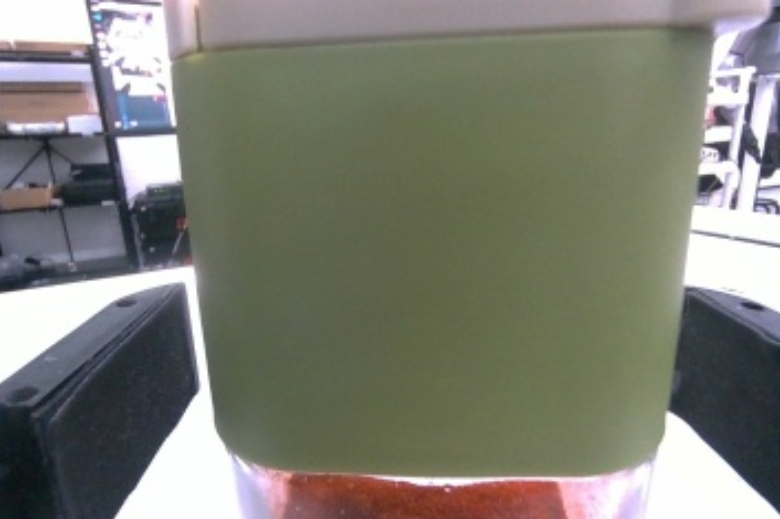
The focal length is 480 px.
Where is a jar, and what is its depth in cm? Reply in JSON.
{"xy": [440, 255], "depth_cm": 4.1}
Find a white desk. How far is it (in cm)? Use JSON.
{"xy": [9, 332], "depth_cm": 28.4}
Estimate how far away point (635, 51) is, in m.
0.040
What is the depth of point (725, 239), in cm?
44.6
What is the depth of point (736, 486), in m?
0.148
